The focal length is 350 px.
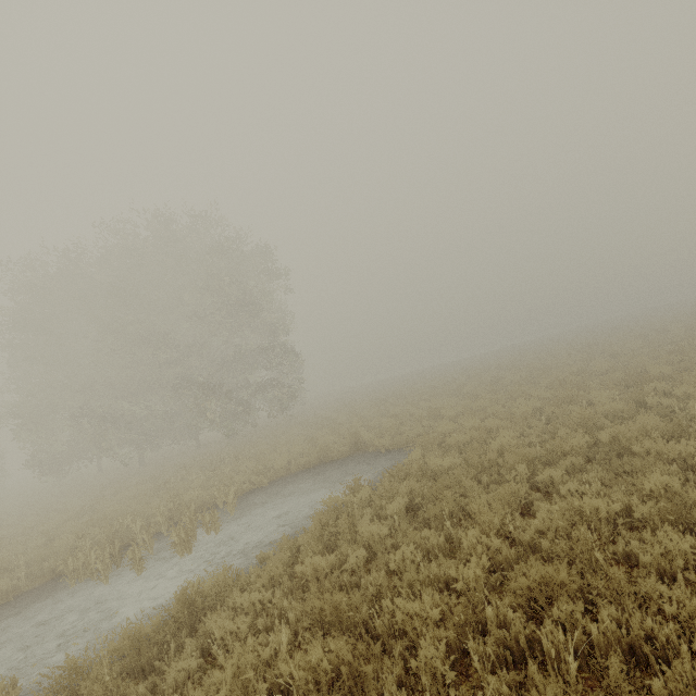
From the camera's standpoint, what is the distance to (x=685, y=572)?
11.7 ft

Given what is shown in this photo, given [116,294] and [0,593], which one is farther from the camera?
[116,294]

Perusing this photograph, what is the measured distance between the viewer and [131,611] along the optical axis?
6719 millimetres

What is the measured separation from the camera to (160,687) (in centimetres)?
416

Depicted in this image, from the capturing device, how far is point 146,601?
693 cm

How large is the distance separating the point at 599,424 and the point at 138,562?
11.4m

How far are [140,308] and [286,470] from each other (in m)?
15.3

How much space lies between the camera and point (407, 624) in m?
3.81

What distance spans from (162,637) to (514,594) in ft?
16.4

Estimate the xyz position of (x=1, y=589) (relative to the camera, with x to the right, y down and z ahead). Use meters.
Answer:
(-8.54, 5.96, 8.58)

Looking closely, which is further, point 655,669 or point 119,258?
point 119,258

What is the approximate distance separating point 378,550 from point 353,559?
0.62 meters

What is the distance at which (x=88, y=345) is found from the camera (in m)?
25.0

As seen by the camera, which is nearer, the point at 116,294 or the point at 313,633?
the point at 313,633

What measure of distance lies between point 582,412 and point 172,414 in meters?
24.4

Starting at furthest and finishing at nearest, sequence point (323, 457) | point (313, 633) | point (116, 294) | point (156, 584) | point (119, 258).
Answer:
point (119, 258) > point (116, 294) > point (323, 457) > point (156, 584) > point (313, 633)

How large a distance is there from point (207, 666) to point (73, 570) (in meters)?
6.31

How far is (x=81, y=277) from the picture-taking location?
22969mm

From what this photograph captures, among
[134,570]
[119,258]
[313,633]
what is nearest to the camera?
[313,633]

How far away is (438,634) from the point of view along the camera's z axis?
367 centimetres
